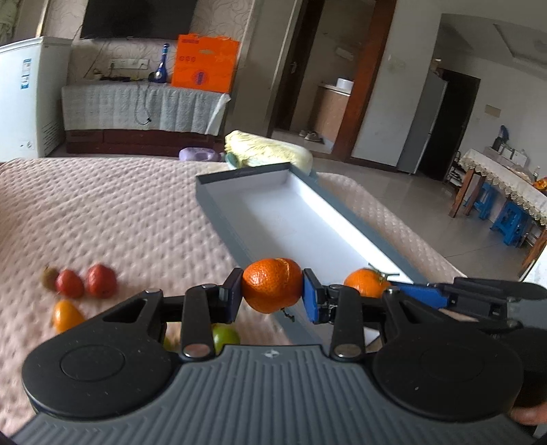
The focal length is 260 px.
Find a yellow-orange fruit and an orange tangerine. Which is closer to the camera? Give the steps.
Yellow-orange fruit: pixel (67, 317), depth ≈ 14.9 cm
Orange tangerine: pixel (272, 286), depth ≈ 12.4 cm
Depths: 12.4 < 14.9
Closer to the camera: orange tangerine
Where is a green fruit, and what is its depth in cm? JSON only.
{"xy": [224, 337], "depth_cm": 19.4}
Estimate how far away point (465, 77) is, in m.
2.94
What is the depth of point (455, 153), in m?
3.37
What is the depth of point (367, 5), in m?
2.73
